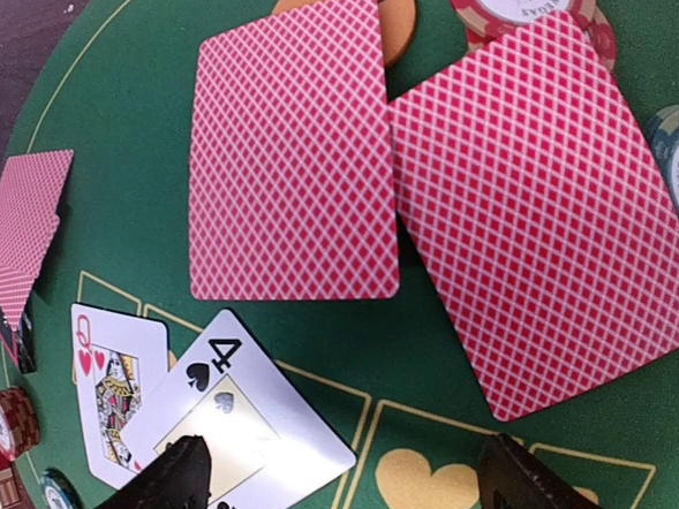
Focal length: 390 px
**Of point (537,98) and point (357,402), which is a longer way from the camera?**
Point (357,402) is the farther one.

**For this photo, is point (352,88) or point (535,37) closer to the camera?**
The closer one is point (535,37).

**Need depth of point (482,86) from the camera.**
It's 82 mm away.

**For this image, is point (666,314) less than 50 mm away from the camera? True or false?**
false

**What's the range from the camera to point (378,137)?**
About 92 mm from the camera.

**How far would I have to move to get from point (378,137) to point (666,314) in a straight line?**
Approximately 85 mm.

